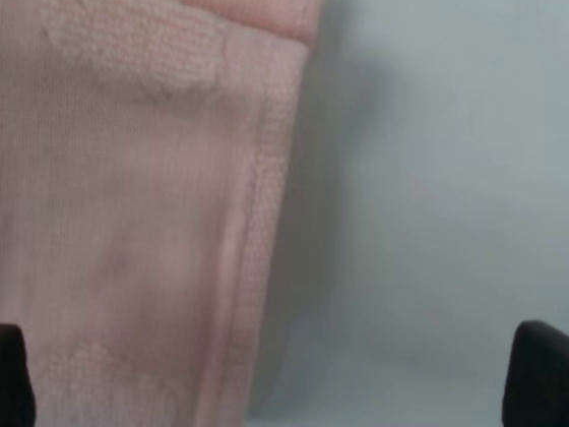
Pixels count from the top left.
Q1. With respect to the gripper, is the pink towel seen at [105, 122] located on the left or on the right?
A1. left

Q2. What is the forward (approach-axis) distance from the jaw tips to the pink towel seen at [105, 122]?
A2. 1.5 inches

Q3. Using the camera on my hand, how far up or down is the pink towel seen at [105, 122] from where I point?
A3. 1.3 inches up

